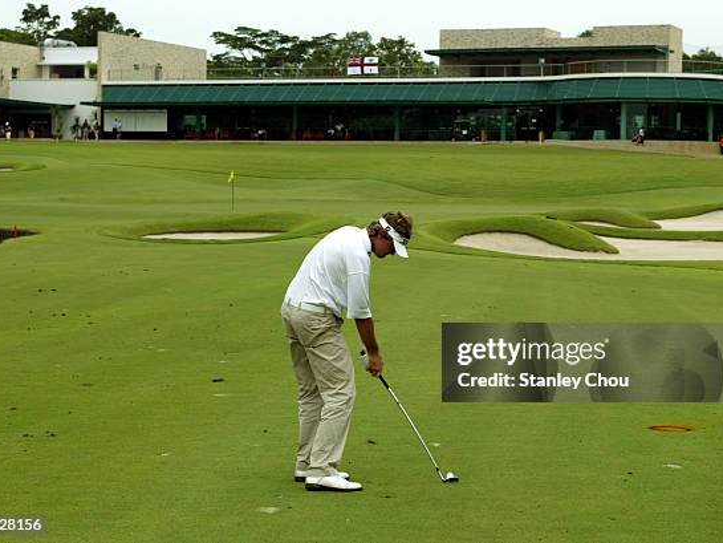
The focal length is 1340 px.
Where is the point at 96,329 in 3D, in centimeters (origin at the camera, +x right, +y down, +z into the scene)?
(-338, 74, 1702)

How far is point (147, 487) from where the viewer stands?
30.8ft

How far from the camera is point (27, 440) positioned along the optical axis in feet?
36.2

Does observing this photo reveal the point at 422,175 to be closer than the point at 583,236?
No

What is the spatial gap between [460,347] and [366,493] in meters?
1.32

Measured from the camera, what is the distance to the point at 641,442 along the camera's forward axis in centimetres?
1103

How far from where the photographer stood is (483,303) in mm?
19412

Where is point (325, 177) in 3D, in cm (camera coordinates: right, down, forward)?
(-168, -442, 6270)

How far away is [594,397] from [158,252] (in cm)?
1896

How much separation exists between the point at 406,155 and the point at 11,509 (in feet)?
212

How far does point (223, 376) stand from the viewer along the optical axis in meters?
14.1

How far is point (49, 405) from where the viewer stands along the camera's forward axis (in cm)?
1247

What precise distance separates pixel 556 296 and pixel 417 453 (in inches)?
402

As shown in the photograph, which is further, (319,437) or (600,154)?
(600,154)

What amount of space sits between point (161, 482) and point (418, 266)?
15306 millimetres

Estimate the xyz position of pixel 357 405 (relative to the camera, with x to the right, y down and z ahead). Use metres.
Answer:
(-0.04, 1.27, 12.68)

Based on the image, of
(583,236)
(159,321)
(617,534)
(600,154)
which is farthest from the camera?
(600,154)

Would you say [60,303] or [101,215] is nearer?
[60,303]

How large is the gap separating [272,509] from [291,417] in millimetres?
2999

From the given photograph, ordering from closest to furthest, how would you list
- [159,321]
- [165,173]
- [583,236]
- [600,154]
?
1. [159,321]
2. [583,236]
3. [165,173]
4. [600,154]

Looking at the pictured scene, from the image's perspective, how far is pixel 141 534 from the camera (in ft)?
27.1

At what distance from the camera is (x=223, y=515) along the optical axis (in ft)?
28.6

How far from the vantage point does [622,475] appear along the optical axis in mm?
9880
